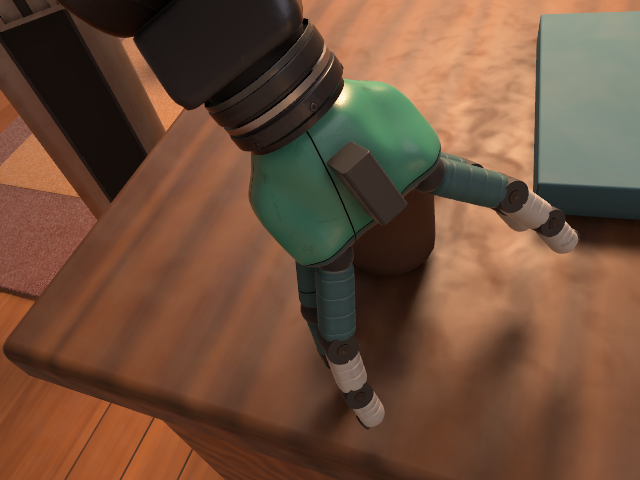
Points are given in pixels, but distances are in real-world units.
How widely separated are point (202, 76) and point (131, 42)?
2.335m

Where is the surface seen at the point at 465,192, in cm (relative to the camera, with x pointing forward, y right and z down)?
(26.3, 7.1, -2.3)

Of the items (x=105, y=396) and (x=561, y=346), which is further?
(x=105, y=396)

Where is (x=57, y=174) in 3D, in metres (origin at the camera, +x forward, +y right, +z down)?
(1.778, -0.869, -0.217)

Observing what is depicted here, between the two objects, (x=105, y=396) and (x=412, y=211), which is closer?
(x=412, y=211)

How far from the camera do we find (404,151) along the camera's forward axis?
239 mm

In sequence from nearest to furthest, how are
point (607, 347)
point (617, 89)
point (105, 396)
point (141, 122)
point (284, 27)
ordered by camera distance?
1. point (284, 27)
2. point (607, 347)
3. point (105, 396)
4. point (617, 89)
5. point (141, 122)

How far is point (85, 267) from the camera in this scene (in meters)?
0.451

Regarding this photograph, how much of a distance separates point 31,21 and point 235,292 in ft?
2.206

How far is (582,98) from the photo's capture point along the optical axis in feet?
1.409

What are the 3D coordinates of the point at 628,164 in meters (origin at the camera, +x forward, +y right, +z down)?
(0.378, 0.217, -0.053)

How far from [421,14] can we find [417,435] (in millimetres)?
480

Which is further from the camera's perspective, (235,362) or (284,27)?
(235,362)

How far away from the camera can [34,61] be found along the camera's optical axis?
0.859 metres

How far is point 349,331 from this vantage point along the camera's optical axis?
0.270 m

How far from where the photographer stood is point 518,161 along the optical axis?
1.450 ft

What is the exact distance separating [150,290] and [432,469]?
24.7cm

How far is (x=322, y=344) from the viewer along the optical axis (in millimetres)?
277

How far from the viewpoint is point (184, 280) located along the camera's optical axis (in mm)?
423

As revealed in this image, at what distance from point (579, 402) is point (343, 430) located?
139mm

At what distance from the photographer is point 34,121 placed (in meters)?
0.925

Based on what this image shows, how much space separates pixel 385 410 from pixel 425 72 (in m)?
0.353

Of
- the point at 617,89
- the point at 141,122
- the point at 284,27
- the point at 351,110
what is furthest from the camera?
the point at 141,122
